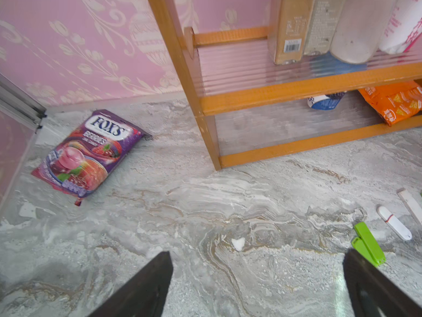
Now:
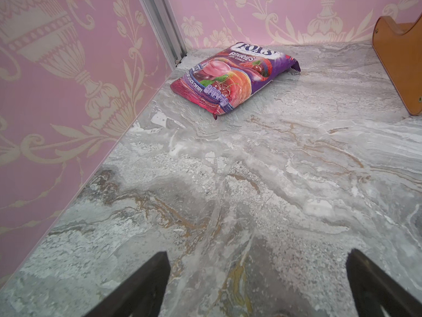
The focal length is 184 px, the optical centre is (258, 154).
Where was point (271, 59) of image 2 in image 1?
[120, 140]
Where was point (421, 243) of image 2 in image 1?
[203, 255]
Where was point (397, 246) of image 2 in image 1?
[191, 261]
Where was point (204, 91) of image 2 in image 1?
[62, 185]
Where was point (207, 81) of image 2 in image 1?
[64, 175]
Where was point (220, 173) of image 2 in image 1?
[90, 247]
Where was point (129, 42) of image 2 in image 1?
out of view
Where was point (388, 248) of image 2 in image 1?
[187, 263]
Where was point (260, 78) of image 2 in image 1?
[112, 160]
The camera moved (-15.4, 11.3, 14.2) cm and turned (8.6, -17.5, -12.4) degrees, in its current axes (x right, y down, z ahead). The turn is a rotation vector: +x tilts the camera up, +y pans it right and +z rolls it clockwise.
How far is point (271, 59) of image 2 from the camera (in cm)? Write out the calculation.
Same point in image 1: (120, 140)
Lens distortion: small, but non-square pixels can throw off triangulation
Depth ≈ 25.8 cm
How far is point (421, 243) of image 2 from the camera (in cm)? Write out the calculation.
Same point in image 1: (203, 255)
Lens distortion: small, but non-square pixels can throw off triangulation
Depth ≈ 13.6 cm
